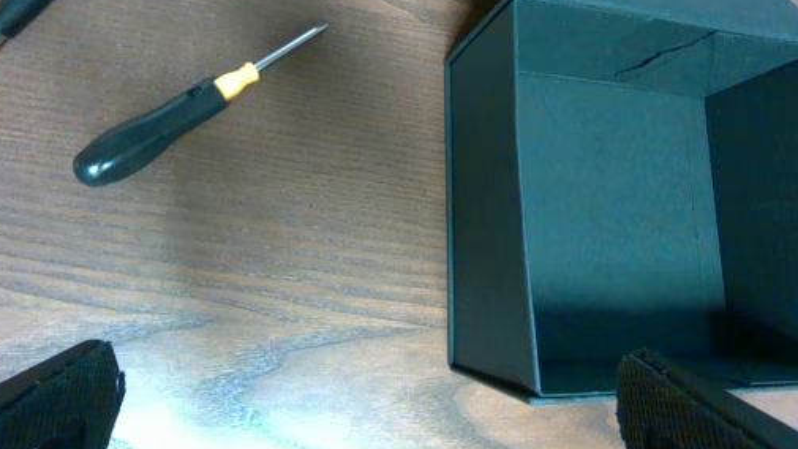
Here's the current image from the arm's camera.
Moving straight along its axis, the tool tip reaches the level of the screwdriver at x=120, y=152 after 15.2 cm.
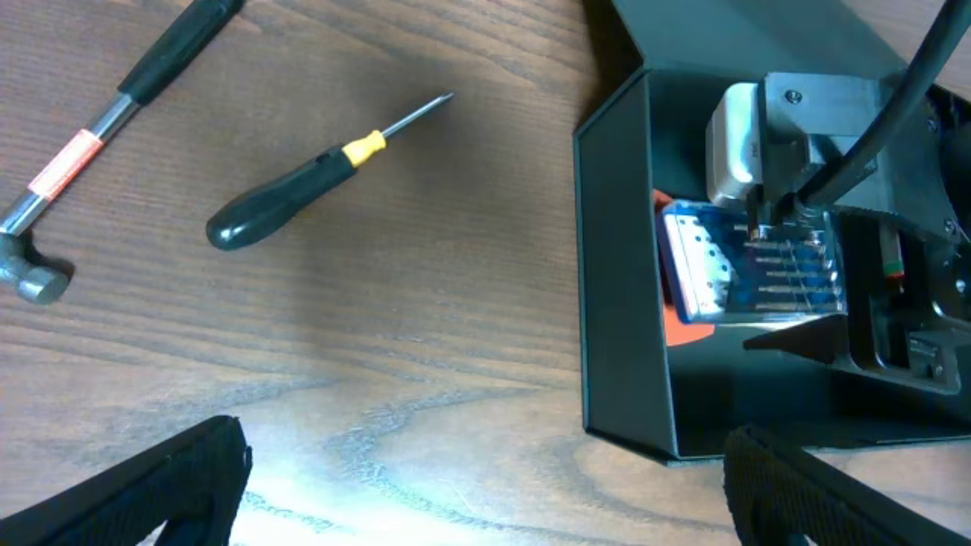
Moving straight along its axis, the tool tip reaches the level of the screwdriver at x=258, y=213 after 15.6 cm.
